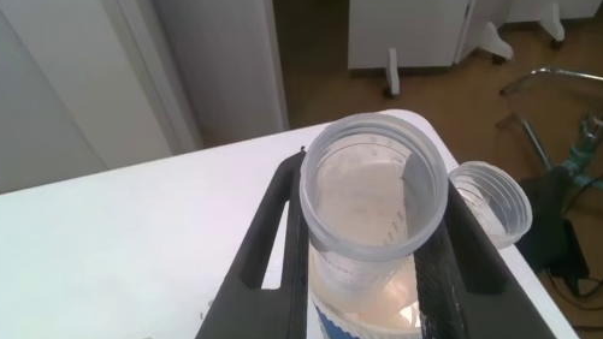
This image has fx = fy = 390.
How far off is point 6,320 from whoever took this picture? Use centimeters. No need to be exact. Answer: 23 centimeters
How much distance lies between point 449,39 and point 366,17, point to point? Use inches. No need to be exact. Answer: 12 inches
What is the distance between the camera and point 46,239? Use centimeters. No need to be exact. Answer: 26 centimeters
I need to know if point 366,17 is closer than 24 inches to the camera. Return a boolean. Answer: false
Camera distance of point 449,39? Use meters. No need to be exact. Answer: 1.35 meters
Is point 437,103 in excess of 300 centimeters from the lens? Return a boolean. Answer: false
